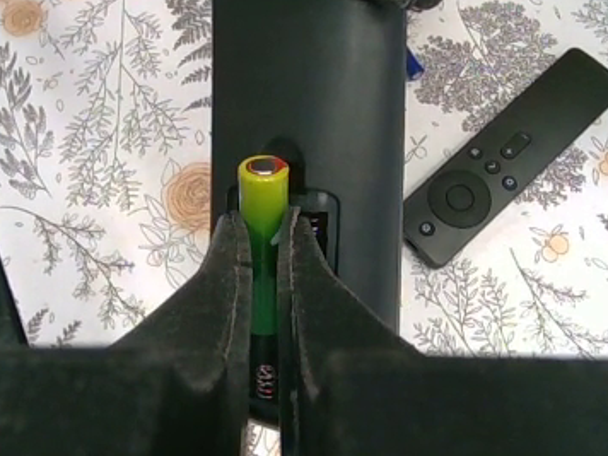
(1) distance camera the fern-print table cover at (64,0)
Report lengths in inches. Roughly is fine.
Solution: ~17 in
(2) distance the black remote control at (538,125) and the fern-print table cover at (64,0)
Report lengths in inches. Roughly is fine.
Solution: ~12 in
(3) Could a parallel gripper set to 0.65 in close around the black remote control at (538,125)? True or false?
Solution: false
